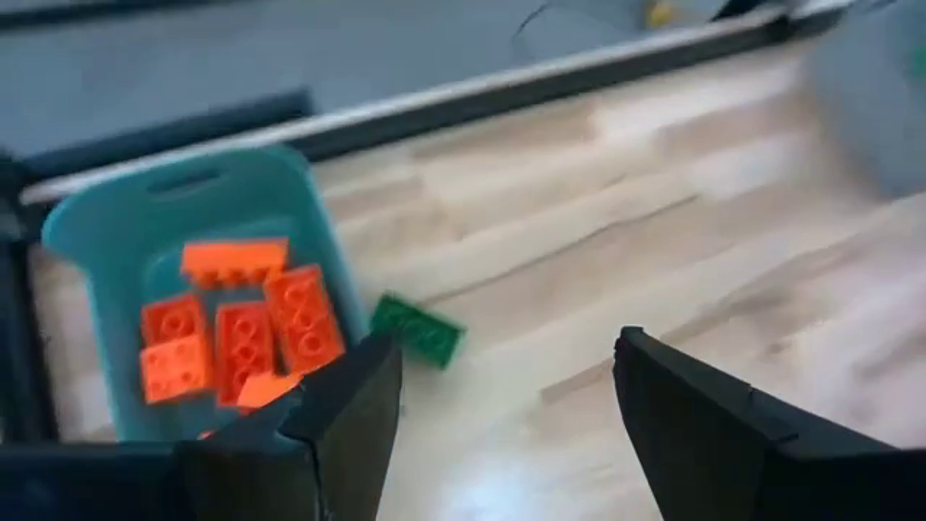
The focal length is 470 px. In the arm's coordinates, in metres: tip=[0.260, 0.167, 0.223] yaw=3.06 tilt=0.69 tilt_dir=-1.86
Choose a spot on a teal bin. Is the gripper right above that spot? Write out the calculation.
Teal bin: at (132, 233)
Spot straight below the gripper: (427, 399)
Offset right in the picture ≈ -0.197 m
Offset up in the picture ≈ 0.099 m
Picture right, in the arm's axes = (cos(yaw), sin(yaw)) = (cos(3.06), sin(3.06)) = (-0.997, 0.082)
Picture up, in the arm's axes = (-sin(yaw), cos(yaw)) = (-0.082, -0.997)
Move = offset right * picture right + offset up * picture up = -0.197 * (-0.997, 0.082) + 0.099 * (-0.082, -0.997) = (0.188, -0.115) m
Goal = tip + move = (0.260, 0.167) + (0.188, -0.115) = (0.448, 0.052) m
Distance to move = sqrt(0.188^2 + (-0.115)^2) = 0.220 m
Lined up (within 0.02 m)? 0.220 >= 0.02, so no
